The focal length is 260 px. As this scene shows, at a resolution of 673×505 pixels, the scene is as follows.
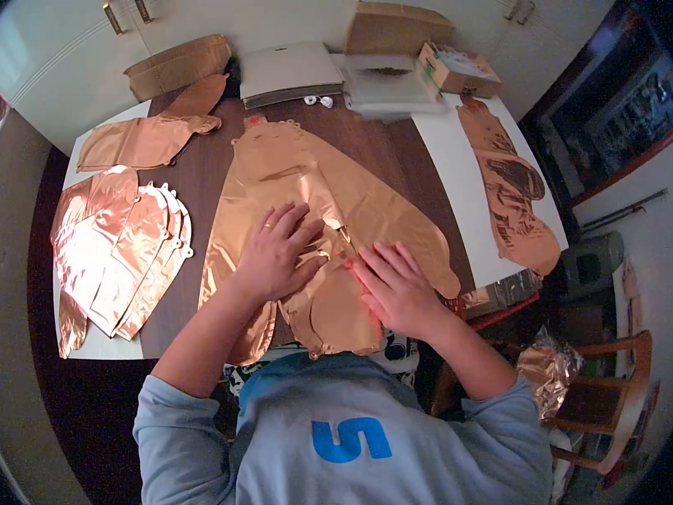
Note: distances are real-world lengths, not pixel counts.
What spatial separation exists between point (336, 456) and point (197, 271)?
1.030ft

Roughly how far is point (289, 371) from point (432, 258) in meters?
0.34

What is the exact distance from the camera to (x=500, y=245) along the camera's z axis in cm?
41.5

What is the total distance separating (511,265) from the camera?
0.42 metres

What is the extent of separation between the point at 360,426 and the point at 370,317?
0.511 feet

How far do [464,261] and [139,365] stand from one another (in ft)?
1.86

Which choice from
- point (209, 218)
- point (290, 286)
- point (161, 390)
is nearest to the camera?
point (161, 390)

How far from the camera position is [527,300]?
2.292ft

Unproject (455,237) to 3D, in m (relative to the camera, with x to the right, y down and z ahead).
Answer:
(0.204, -0.023, 0.407)

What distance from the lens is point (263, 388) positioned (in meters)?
0.41

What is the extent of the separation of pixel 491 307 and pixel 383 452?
702 millimetres

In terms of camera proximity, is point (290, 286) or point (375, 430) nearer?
point (375, 430)

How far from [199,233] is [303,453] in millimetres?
338

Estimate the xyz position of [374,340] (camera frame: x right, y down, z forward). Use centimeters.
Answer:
(5.4, 12.3, 34.2)

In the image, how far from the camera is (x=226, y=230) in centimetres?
36.9

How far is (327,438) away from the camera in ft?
0.72

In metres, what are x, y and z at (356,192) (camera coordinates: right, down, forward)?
(0.033, -0.095, 0.403)

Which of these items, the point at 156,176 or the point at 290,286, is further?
the point at 156,176

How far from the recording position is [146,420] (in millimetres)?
185

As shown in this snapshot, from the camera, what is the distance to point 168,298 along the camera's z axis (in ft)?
1.10

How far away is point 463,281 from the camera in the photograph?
390 millimetres

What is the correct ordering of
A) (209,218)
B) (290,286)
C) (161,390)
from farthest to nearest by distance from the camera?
(209,218) > (290,286) > (161,390)
